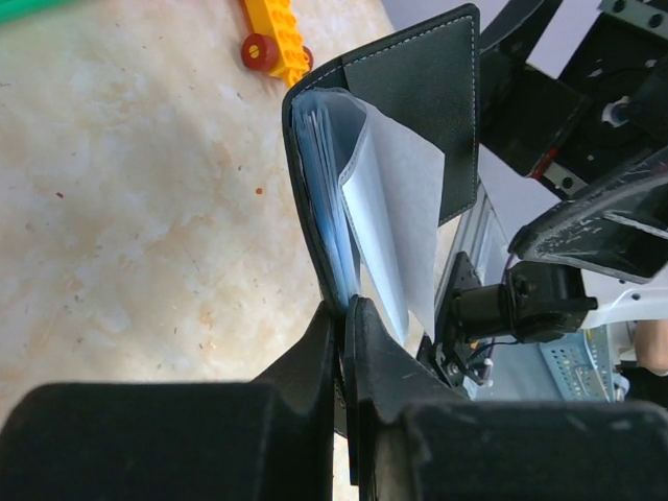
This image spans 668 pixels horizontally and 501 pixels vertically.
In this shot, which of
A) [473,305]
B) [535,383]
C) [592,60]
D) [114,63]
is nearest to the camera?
[592,60]

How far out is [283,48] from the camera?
0.352 m

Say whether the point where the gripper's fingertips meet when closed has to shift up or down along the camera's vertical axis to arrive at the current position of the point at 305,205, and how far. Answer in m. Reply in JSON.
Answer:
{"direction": "up", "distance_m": 0.032}

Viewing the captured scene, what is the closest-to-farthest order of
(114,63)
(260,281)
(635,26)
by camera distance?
(635,26), (114,63), (260,281)

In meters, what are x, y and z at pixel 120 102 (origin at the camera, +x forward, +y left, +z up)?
(0.261, 0.122, 0.085)

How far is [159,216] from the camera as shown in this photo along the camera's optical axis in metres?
0.264

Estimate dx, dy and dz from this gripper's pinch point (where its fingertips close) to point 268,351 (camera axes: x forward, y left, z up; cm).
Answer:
(15.9, 4.9, -4.9)

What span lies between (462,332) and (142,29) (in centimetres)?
44.2

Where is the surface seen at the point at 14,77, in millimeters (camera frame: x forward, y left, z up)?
(218, 153, 82)

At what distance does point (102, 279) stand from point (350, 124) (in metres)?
0.162

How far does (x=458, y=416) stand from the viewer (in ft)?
0.109

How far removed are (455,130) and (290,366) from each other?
0.152m

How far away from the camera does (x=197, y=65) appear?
31.5cm

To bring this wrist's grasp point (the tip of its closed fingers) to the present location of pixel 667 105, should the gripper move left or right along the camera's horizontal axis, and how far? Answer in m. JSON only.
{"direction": "right", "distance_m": 0.141}

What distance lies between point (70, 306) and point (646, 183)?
249mm

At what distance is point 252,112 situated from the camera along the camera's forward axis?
35.0cm

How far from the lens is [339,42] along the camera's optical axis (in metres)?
0.491

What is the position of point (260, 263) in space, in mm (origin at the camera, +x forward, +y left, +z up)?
(321, 52, -9)

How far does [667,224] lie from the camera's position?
18.3cm

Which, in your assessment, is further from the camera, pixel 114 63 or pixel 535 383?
pixel 535 383

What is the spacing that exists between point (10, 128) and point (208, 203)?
0.111 m

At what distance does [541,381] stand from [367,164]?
80.2 centimetres

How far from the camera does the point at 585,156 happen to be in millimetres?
231

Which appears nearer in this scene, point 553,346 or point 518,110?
point 518,110

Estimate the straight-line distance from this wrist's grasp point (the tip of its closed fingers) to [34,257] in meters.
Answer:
0.153

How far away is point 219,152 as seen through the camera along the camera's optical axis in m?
0.313

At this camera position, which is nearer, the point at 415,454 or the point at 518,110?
the point at 415,454
